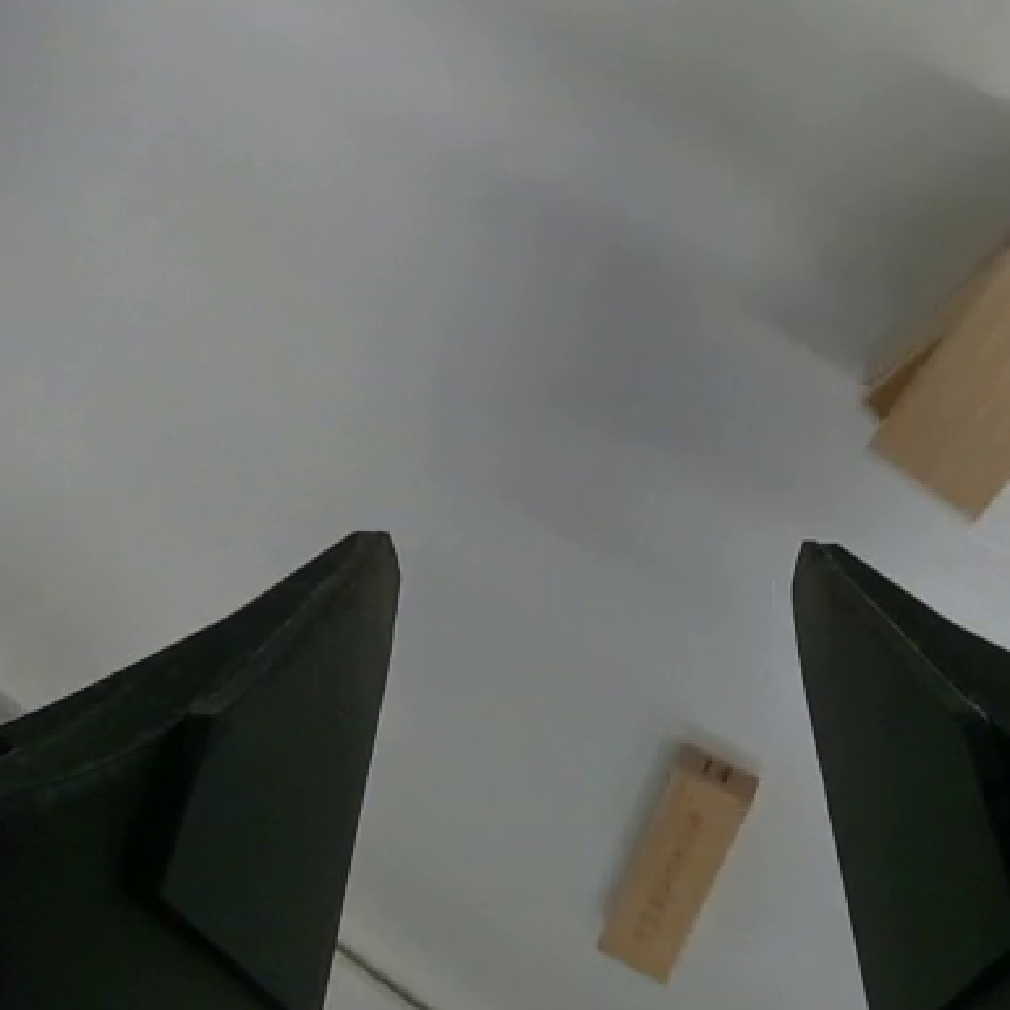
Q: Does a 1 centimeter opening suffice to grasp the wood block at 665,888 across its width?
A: No
